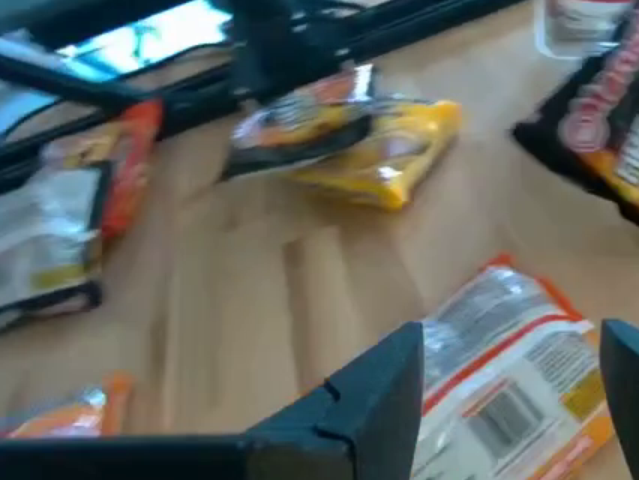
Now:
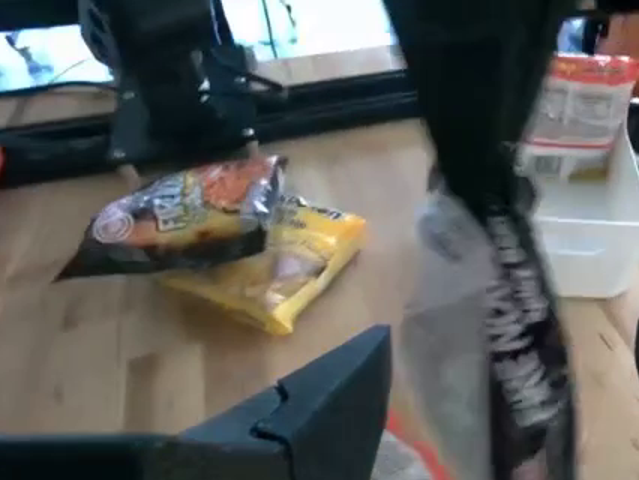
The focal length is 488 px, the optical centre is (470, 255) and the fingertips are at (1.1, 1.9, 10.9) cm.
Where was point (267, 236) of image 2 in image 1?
[372, 121]
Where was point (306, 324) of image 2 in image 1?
[419, 199]
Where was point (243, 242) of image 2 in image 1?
[352, 129]
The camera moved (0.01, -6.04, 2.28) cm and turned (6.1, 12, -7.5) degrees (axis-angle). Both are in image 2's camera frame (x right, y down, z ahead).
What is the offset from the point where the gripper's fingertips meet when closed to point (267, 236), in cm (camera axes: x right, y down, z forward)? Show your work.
In image 1: (372, 121)
Lens distortion: small
With the camera's turn undone = (372, 121) rotated by (-6.1, -12, 7.5) degrees = (280, 150)
Parallax in y = 150 - 236 = -86 px
Pixels from centre = 150 - 255 = -105 px
Depth = (focal length * move down - pixels from centre * move ahead) / parallax = (488 * (-6.04) - (-105) * 2.28) / (-86) = (-2947.52 - (-239.4)) / (-86) = -2708.12 / (-86) = 31.5 cm
Right of the camera = (x - centre x) * depth / focal length = (267 - 470) * 31.5 / 488 = -13.1 cm
Down from the camera = (y - centre y) * depth / focal length = (236 - 255) * 31.5 / 488 = -1.2 cm
Offset = (right, down, depth) - fingertips = (-13.1, -1.2, 31.5) - (1.1, 1.9, 10.9) = (-14.2, -3.1, 20.6) cm
Between the fingers? no
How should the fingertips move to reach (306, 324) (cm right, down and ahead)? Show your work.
In image 1: (419, 199)
Lens distortion: small
With the camera's turn undone = (419, 199) rotated by (-6.1, -12, 7.5) degrees = (318, 237)
Parallax in y = 237 - 324 = -87 px
Pixels from centre = 237 - 255 = -18 px
Depth = (focal length * move down - pixels from centre * move ahead) / parallax = (488 * (-6.04) - (-18) * 2.28) / (-87) = (-2947.52 - (-41.04)) / (-87) = -2906.48 / (-87) = 33.4 cm
Right of the camera = (x - centre x) * depth / focal length = (306 - 470) * 33.4 / 488 = -11.2 cm
Down from the camera = (y - centre y) * depth / focal length = (324 - 255) * 33.4 / 488 = 4.7 cm
Offset = (right, down, depth) - fingertips = (-11.2, 4.7, 33.4) - (1.1, 1.9, 10.9) = (-12.3, 2.8, 22.5) cm
Between the fingers? no
